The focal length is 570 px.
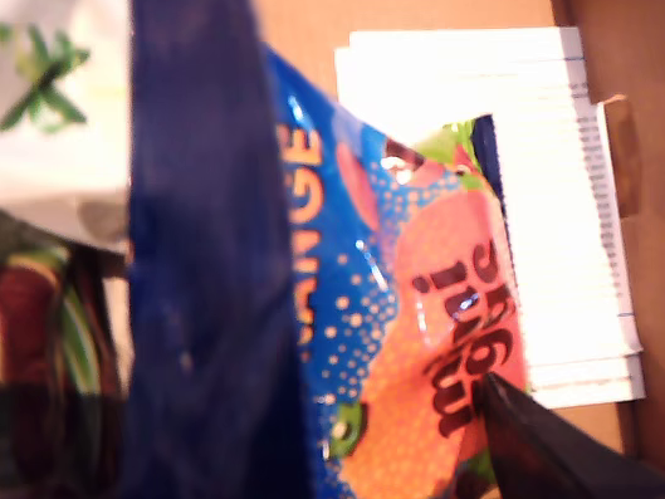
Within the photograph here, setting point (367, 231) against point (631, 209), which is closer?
point (367, 231)

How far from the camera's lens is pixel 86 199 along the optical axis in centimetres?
10.4

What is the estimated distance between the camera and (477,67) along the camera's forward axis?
6.51 inches

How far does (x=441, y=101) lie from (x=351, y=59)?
28 mm

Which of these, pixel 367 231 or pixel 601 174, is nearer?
pixel 367 231

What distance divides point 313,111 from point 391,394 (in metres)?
0.054

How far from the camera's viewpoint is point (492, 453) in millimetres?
119

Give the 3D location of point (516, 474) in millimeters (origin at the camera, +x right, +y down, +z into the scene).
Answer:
(35, 43, 105)

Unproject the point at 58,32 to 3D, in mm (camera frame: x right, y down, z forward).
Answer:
(-47, -37, 102)

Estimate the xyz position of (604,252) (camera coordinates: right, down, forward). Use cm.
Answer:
(8.0, 0.1, 16.4)

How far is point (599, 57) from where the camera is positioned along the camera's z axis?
162 mm

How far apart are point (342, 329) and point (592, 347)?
9.4cm

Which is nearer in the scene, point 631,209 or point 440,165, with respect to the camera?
point 440,165

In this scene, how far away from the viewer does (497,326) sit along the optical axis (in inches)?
4.61

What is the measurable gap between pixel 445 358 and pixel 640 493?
0.141 ft

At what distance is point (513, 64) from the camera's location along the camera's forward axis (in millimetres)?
166

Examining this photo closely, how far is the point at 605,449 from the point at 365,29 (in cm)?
12.4

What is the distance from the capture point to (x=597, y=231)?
0.165 metres

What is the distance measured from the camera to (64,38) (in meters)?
0.102

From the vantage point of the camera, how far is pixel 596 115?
0.546 ft

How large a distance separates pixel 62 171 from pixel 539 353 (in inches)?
5.05
